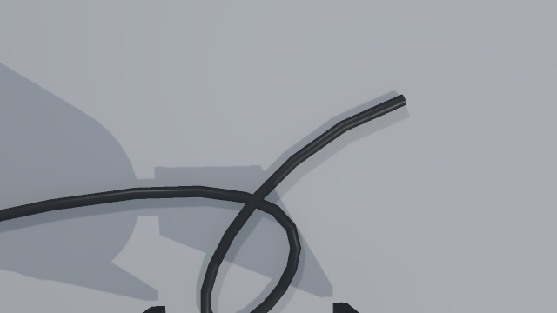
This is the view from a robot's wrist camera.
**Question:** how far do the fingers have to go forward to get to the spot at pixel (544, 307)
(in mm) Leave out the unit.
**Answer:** 6

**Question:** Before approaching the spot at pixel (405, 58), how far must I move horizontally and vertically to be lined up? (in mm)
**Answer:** right: 53, up: 88

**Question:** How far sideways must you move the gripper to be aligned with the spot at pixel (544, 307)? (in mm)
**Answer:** right: 112

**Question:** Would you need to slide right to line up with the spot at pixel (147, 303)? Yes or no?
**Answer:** no

